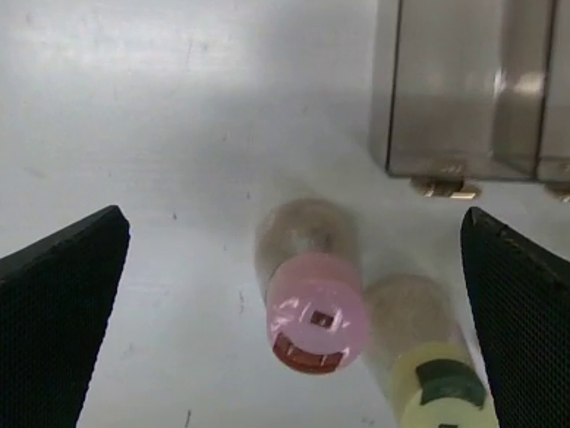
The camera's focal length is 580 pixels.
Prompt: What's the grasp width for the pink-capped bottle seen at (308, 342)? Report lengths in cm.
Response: Around 4.7cm

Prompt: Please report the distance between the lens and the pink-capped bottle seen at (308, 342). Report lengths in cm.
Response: Around 25.6cm

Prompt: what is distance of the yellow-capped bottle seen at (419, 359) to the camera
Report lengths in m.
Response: Around 0.283m

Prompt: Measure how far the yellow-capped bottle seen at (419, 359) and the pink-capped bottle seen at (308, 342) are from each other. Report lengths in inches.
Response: Around 2.5in

